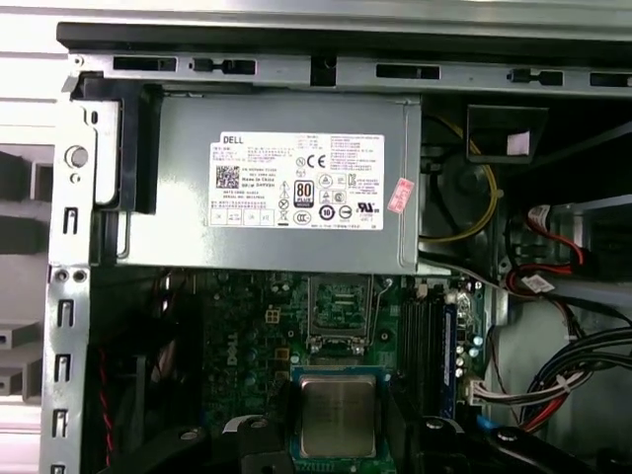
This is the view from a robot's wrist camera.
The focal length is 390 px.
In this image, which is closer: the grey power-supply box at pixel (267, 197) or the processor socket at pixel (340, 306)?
The grey power-supply box.
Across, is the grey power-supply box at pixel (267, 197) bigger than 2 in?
Yes.
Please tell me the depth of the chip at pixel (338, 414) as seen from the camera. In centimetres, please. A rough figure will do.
15 cm.
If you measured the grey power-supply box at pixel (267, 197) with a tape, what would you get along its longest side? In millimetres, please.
116 mm.
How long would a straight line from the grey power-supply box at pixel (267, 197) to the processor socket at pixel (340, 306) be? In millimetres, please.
163 mm.
